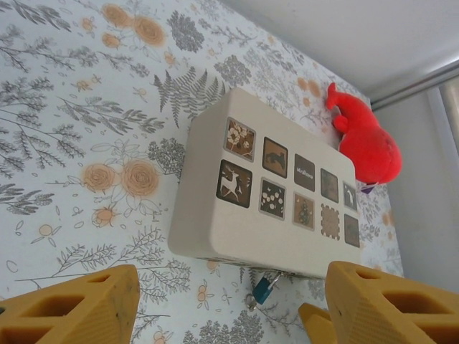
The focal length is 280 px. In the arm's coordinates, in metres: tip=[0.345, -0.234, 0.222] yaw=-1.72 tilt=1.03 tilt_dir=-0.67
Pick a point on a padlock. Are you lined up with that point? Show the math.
Padlock: pixel (263, 290)
Where the gripper would land if lowered vertically: (81, 286)
Error right in the picture ≈ 0.200 m
Error up in the picture ≈ -0.004 m
Picture right, in the arm's axes = (cos(yaw), sin(yaw)) = (cos(-1.72), sin(-1.72)) = (-0.149, -0.989)
Picture up, in the arm's axes = (-sin(yaw), cos(yaw)) = (0.989, -0.149)
Move = error right × picture right + error up × picture up = 0.200 × (-0.149, -0.989) + (-0.004) × (0.989, -0.149) = (-0.034, -0.197) m
Target = tip + move = (0.345, -0.234) + (-0.034, -0.197) = (0.311, -0.431) m
Length of the move = √((-0.034)² + (-0.197)²) = 0.200 m
Lined up (within 0.02 m)? 0.200 ≥ 0.02, so no
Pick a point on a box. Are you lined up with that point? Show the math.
Box: pixel (265, 208)
Where the gripper would land if lowered vertically: (81, 286)
Error right in the picture ≈ 0.141 m
Error up in the picture ≈ 0.073 m
Picture right, in the arm's axes = (cos(yaw), sin(yaw)) = (cos(-1.72), sin(-1.72)) = (-0.149, -0.989)
Picture up, in the arm's axes = (-sin(yaw), cos(yaw)) = (0.989, -0.149)
Move = error right × picture right + error up × picture up = 0.141 × (-0.149, -0.989) + 0.073 × (0.989, -0.149) = (0.051, -0.150) m
Target = tip + move = (0.345, -0.234) + (0.051, -0.150) = (0.396, -0.384) m
Length of the move = √(0.051² + (-0.150)²) = 0.158 m
Lined up (within 0.02 m)? 0.158 ≥ 0.02, so no
